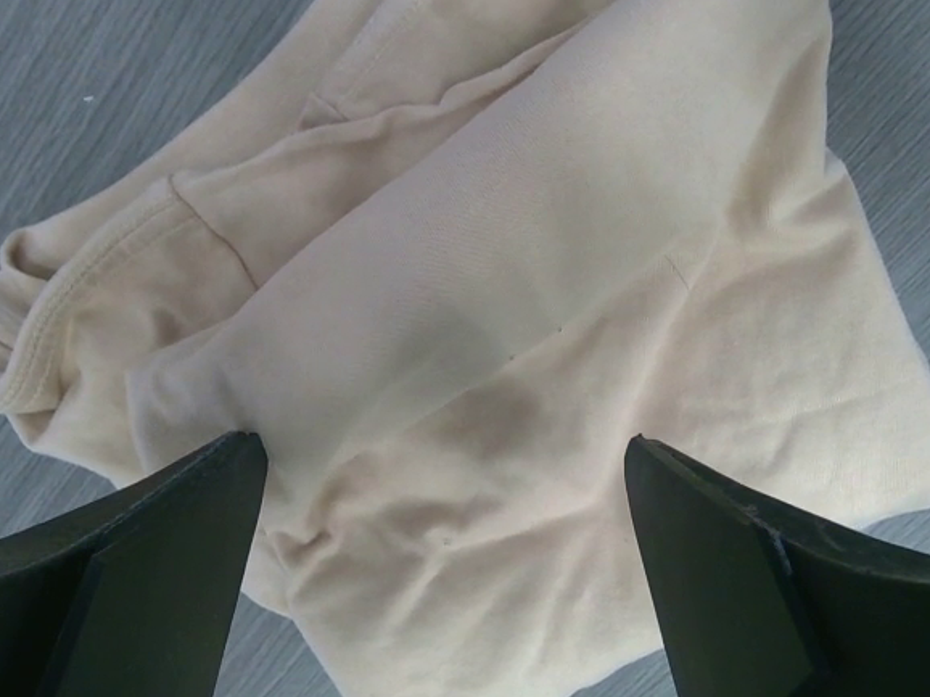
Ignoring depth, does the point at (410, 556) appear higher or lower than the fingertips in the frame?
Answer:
lower
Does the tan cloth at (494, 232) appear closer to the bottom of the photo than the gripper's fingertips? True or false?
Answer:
false
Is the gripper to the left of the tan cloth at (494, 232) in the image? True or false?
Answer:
true
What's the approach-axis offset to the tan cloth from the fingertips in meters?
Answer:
roughly 0.031m
